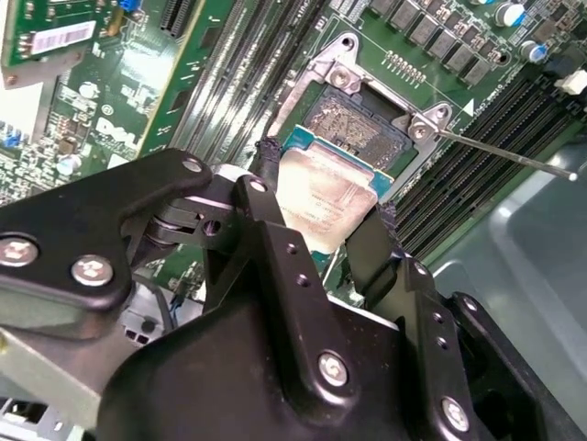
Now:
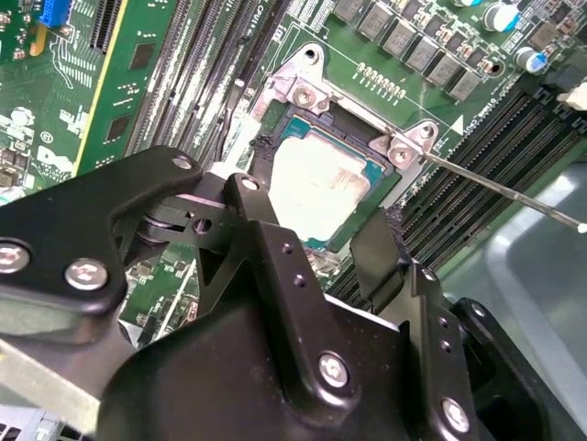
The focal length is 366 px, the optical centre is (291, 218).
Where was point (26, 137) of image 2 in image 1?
[89, 109]
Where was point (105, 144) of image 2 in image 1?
[168, 114]
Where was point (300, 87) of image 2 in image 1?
[337, 70]
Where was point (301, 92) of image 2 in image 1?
[337, 74]
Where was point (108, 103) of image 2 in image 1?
[178, 77]
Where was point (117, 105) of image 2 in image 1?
[183, 79]
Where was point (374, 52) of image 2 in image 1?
[401, 42]
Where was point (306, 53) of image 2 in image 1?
[343, 41]
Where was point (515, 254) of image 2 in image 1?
[515, 224]
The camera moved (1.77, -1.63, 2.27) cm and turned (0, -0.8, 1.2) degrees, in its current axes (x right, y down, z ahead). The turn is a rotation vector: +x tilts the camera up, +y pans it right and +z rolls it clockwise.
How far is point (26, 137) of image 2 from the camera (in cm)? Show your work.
Match in image 1: (89, 109)
Lens distortion: small
Without the rotation = (89, 109) rotated by (0, 0.8, -1.2) degrees = (93, 114)
Parallax in x = 93 - 26 = 67 px
Pixels from centre = 93 - 291 = -198 px
Depth = (focal length · move right - pixels from centre · move ahead) / parallax = (366 · 1.77 - (-198) · 2.27) / 67 = (647.82 - (-449.46)) / 67 = 1097.28 / 67 = 16.4 cm
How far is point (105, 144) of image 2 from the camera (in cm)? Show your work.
Match in image 1: (168, 114)
Lens distortion: small
Without the rotation = (168, 114) rotated by (0, 0.8, -1.2) degrees = (172, 117)
Parallax in x = 172 - 105 = 67 px
Pixels from centre = 172 - 291 = -119 px
Depth = (focal length · move right - pixels from centre · move ahead) / parallax = (366 · 1.77 - (-119) · 2.27) / 67 = (647.82 - (-270.13)) / 67 = 917.95 / 67 = 13.7 cm
